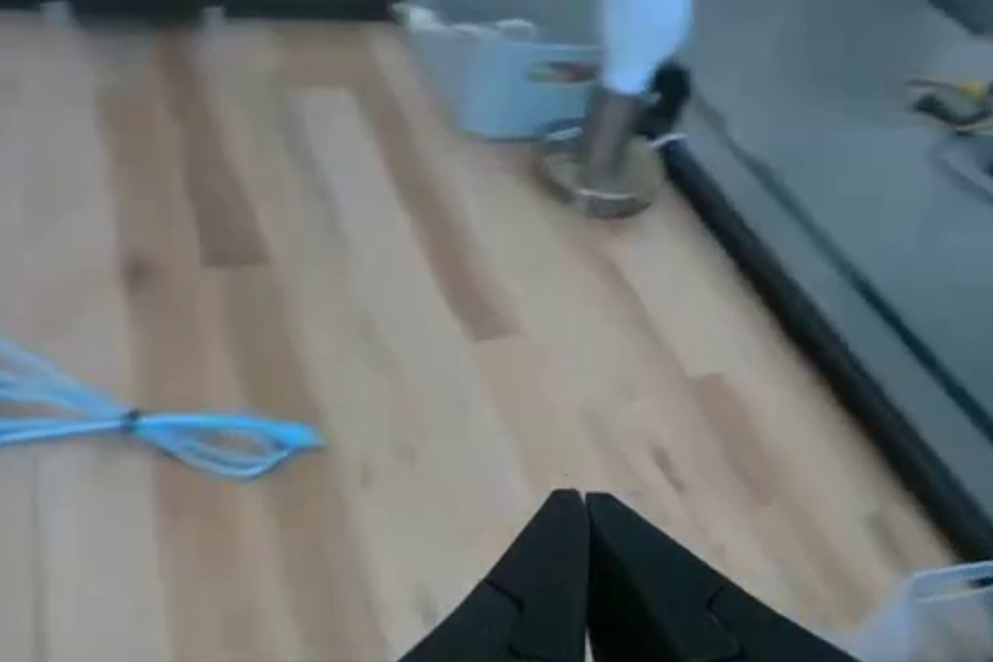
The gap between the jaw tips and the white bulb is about 43.4cm.
